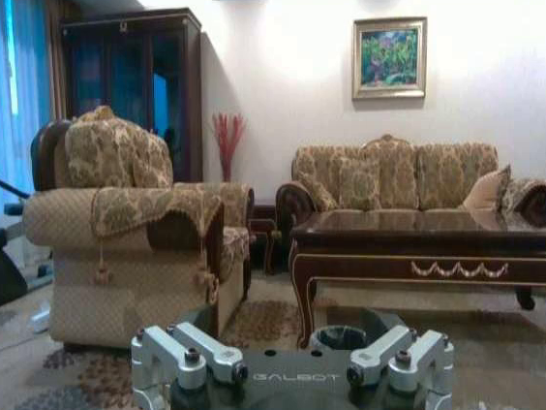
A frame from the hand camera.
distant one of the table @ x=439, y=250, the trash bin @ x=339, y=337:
table
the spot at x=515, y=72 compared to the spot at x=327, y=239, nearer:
spot at x=327, y=239
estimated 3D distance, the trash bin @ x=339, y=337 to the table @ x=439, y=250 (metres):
0.67
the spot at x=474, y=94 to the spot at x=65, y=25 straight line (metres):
4.45
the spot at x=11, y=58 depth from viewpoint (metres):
3.10
